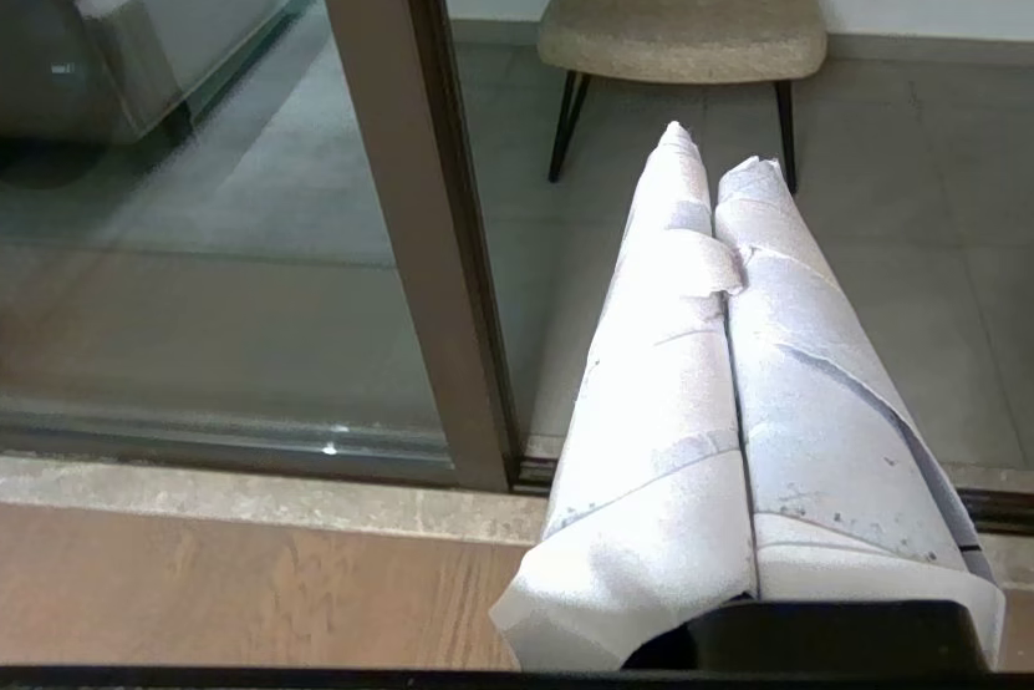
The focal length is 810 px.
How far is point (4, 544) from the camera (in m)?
1.277
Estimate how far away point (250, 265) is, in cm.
106.1
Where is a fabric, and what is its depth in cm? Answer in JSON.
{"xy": [653, 19], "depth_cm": 180.4}
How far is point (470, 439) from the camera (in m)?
1.256
